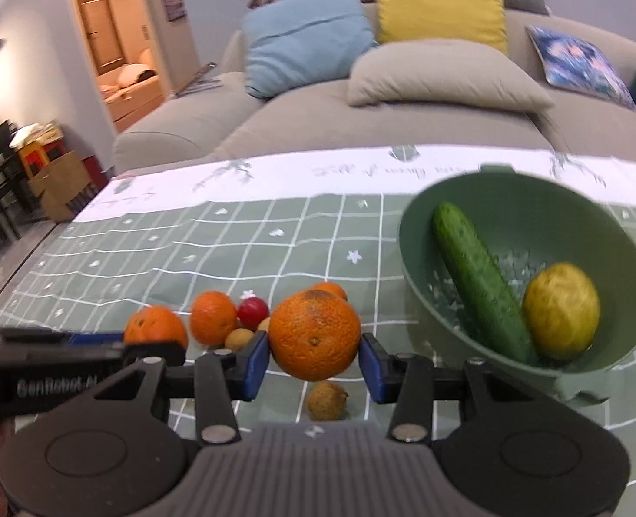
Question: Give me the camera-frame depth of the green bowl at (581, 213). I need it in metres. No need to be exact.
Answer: 0.21 meters.

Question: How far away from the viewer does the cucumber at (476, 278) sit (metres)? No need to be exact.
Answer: 0.21 meters.

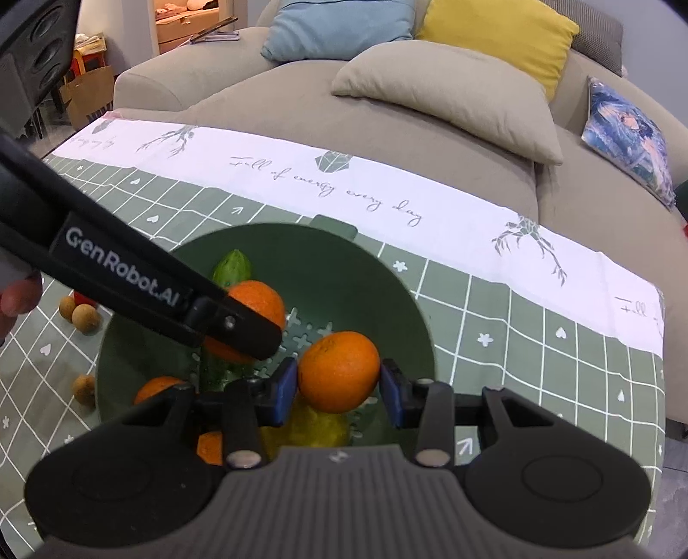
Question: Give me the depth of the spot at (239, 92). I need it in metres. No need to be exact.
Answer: 0.58 meters.

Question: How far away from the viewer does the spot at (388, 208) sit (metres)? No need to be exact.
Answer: 0.36 meters.

